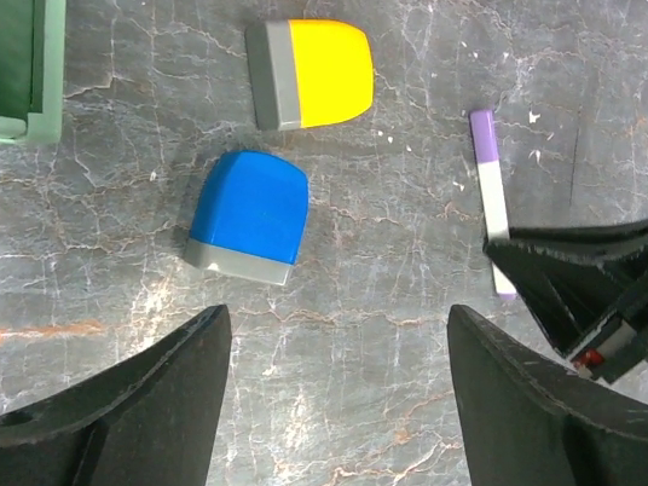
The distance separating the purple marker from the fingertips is 20.0 cm.
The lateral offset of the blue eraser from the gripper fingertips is 3.5 cm to the left.
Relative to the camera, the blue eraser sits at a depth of 21.1 cm.
